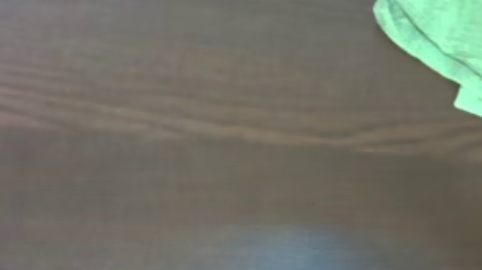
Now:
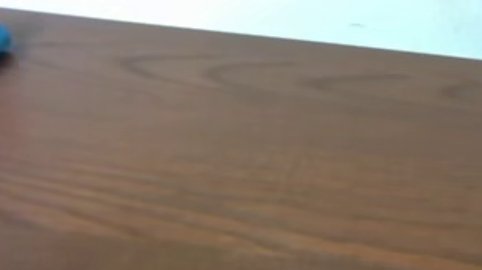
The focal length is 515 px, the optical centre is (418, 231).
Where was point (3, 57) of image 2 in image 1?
out of view
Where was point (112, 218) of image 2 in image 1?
[40, 113]
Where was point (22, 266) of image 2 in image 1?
out of view
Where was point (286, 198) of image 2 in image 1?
[180, 90]
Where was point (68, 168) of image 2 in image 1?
out of view
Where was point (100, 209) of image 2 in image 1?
[26, 105]
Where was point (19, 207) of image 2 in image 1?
out of view
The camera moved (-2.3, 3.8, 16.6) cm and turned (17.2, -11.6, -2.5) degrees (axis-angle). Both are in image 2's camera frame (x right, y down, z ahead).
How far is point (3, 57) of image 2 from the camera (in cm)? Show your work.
Same point in image 1: out of view, so can't triangulate
Depth ≈ 50.7 cm
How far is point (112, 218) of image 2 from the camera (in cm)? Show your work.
Same point in image 1: (40, 113)
Lens distortion: too large to triangulate
Depth ≈ 34.5 cm
